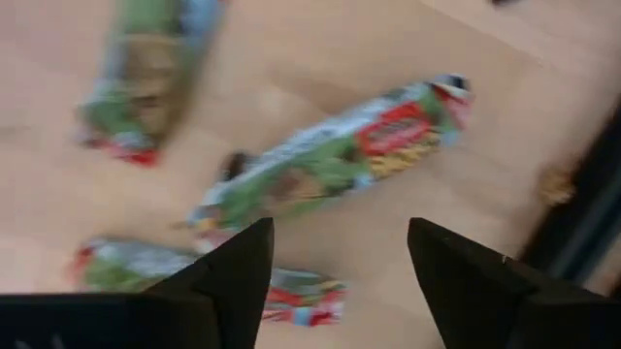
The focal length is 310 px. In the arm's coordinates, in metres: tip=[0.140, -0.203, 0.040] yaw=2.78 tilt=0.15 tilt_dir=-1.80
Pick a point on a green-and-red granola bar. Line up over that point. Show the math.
Green-and-red granola bar: at (334, 154)
Going straight down, the gripper lands at: (336, 199)
Offset right in the image ≈ -0.002 m
Offset up in the image ≈ 0.022 m
Image right, in the arm's axes = (cos(yaw), sin(yaw)) = (cos(2.78), sin(2.78)) = (-0.935, 0.354)
Image up, in the arm's axes = (-sin(yaw), cos(yaw)) = (-0.354, -0.935)
Move = offset right * image right + offset up * image up = -0.002 * (-0.935, 0.354) + 0.022 * (-0.354, -0.935) = (-0.006, -0.021) m
Target = tip + move = (0.140, -0.203) + (-0.006, -0.021) = (0.134, -0.224) m
Length of the move = sqrt((-0.006)^2 + (-0.021)^2) = 0.022 m
Lined up already (within 0.02 m)? 0.022 >= 0.02, so no
